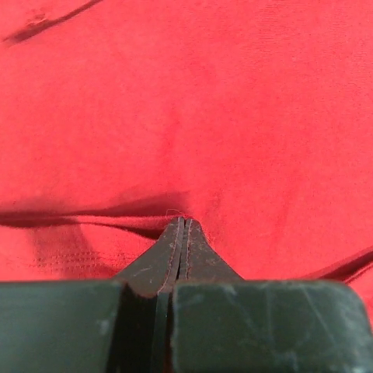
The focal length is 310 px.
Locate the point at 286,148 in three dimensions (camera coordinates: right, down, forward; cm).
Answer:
(5.7, -2.1, 17.0)

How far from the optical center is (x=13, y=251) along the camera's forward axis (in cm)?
17.1

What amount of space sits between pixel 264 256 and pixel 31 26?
0.18 meters

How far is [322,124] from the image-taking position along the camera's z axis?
0.17 metres

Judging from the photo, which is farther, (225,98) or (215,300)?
(225,98)

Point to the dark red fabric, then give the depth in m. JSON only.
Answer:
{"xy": [258, 116], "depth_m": 0.164}

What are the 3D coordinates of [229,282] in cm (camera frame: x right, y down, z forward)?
(0.5, 1.1, 3.4)

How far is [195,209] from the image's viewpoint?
18.0 cm

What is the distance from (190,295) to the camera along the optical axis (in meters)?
0.03

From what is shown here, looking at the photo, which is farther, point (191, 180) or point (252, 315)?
point (191, 180)

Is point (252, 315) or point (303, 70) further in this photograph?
point (303, 70)

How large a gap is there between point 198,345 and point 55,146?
15.7 cm

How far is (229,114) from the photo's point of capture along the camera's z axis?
16.4 centimetres

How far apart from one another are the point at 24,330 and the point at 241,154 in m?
0.15

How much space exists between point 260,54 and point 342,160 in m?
0.08

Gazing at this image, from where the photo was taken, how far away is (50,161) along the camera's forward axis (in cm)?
16.6

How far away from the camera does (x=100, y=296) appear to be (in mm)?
33

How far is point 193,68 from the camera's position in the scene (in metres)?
0.16
